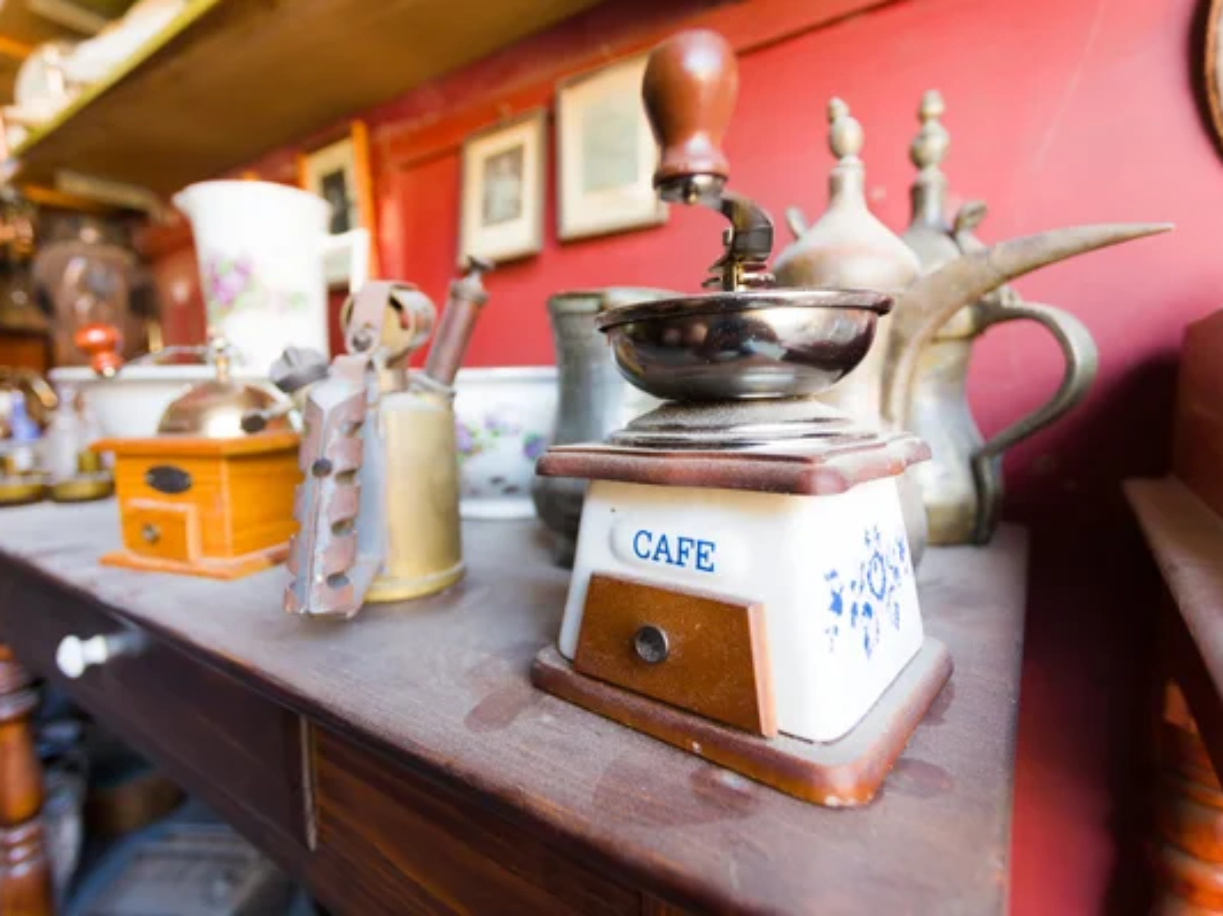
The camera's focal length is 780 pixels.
Which sits further from the lens, the metal bowl or the white ceramic jug seen at column 267, row 265?
The white ceramic jug
The antique coffee grinder seen at column 746, row 508 further away than the point at column 515, row 267? (Y/N)
N
camera to the metal pitcher with handle seen at column 948, row 361 distance pls
I need it in m.
0.415 m
Pick the nearer of the point at column 1088, row 40 and the point at column 625, row 30.
The point at column 1088, row 40
what's the real distance the white ceramic jug seen at column 267, row 265 to the antique coffee grinder seen at column 746, row 508
I need it in m.
0.488 m
distance from the metal bowl seen at column 744, row 343 to the metal pitcher with handle seen at column 948, row 361 in m?
0.237 m
